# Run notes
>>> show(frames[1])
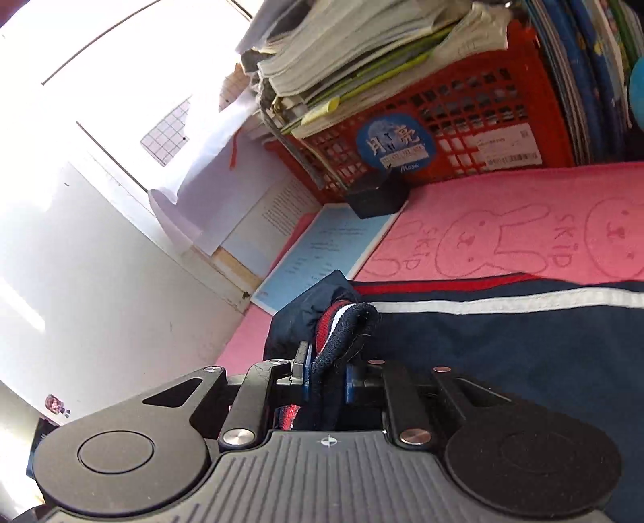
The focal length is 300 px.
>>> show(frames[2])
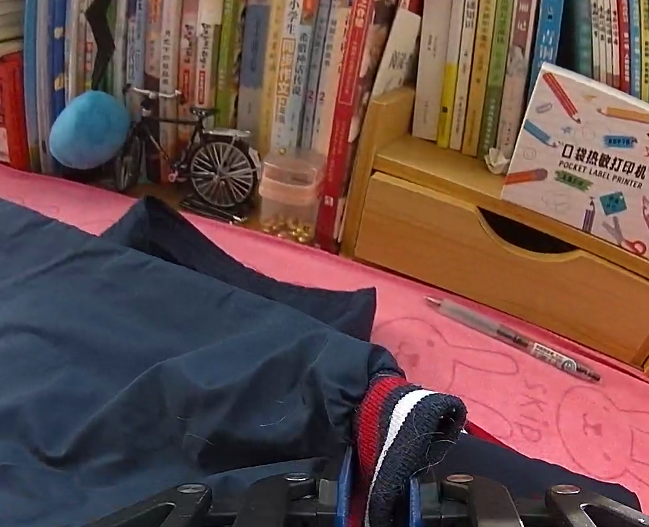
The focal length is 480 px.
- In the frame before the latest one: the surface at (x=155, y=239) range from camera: 13 inches.
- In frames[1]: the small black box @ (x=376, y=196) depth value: 13 inches.
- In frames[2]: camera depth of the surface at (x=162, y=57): 15 inches.
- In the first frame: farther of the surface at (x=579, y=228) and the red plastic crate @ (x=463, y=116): The red plastic crate @ (x=463, y=116).
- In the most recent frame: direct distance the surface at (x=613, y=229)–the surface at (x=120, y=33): 17 inches.
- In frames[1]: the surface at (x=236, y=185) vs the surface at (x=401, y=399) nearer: The surface at (x=401, y=399).
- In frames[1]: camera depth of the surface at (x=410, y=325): 9 inches.
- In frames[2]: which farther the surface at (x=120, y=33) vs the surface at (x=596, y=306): The surface at (x=120, y=33).
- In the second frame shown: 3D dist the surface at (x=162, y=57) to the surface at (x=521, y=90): 12 inches.
